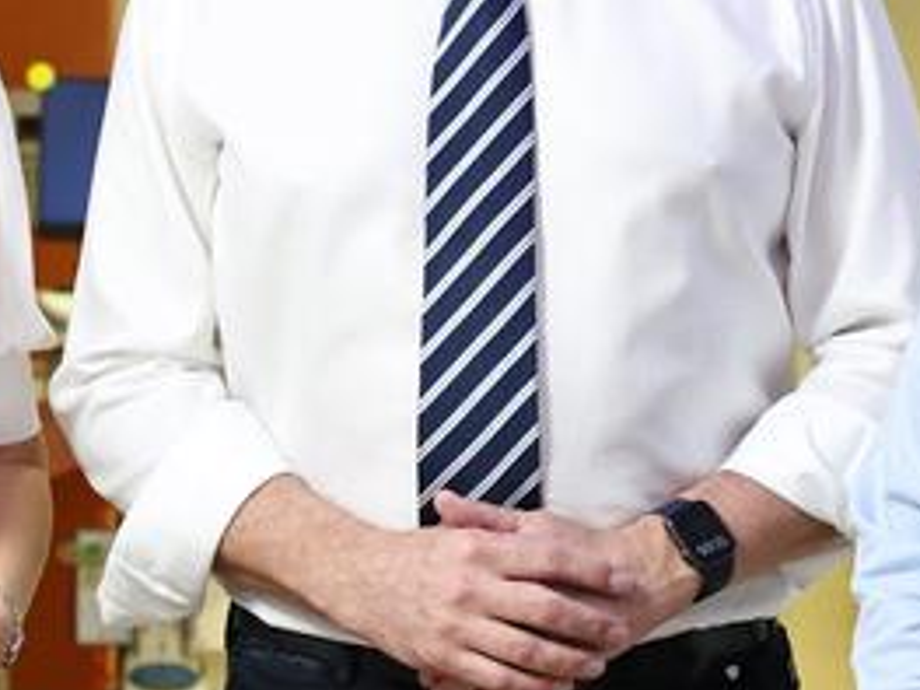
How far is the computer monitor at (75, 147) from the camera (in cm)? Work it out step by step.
Endpoints: (76, 77), (54, 233)
Physical span ~ 34.8 cm
Span in pixels = sqrt((76 - 54)**2 + (233 - 77)**2) = 158 px
Focal length ~ 3360 px
Distance = focal length * physical span / span in pixels = 3360 * 34.8 / 158 = 740.1 cm
